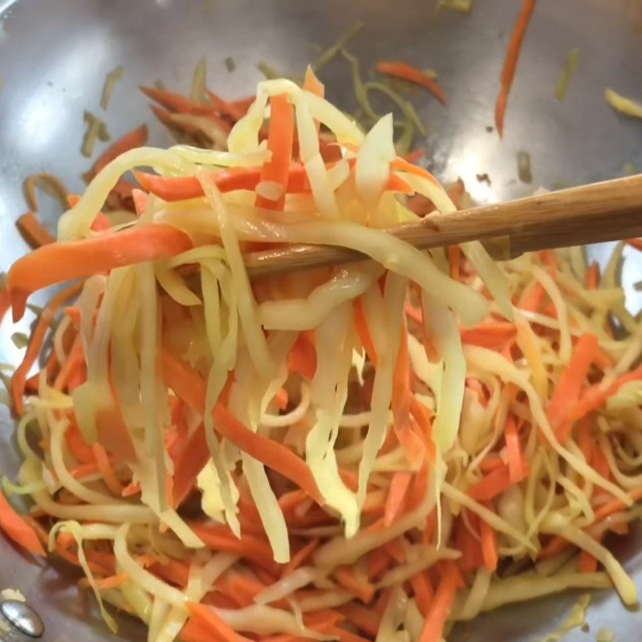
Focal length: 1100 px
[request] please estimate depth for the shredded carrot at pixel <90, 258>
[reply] about 29.9cm
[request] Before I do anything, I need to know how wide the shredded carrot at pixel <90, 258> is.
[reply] about 1.0cm
